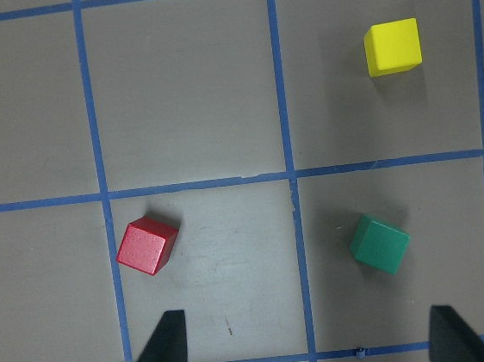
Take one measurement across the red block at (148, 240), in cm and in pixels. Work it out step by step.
Actual span ≈ 6.0 cm
Endpoints: (138, 269), (155, 221)
Span in pixels = sqrt((155 - 138)^2 + (269 - 221)^2) = 51 px
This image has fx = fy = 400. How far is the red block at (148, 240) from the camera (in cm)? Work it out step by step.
Distance = focal length * actual span / span in pixels = 400 * 6.0 / 51 = 47.1 cm
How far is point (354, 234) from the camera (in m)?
0.491
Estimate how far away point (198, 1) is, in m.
0.481
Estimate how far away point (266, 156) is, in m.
0.494
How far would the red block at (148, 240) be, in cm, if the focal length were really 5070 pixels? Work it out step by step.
Distance = focal length * actual span / span in pixels = 5070 * 6.0 / 51 = 596.5 cm
